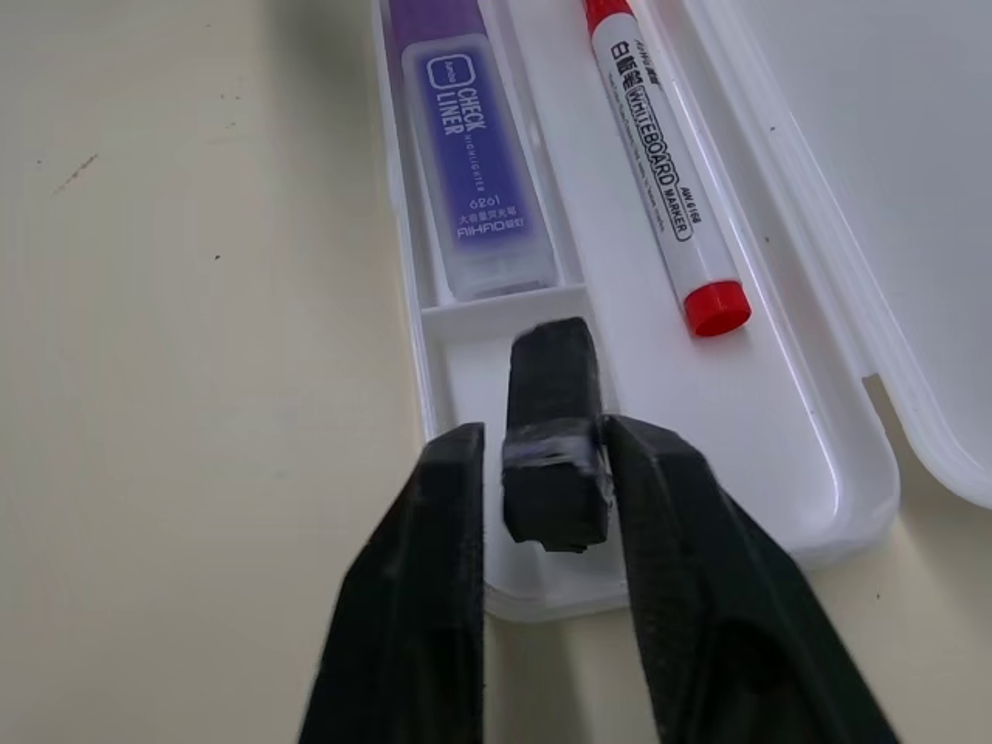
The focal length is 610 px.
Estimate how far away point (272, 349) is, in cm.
14.6
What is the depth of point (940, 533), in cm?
12.5
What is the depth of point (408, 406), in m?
0.140
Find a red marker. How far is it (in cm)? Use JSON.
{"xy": [704, 275], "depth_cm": 13.6}
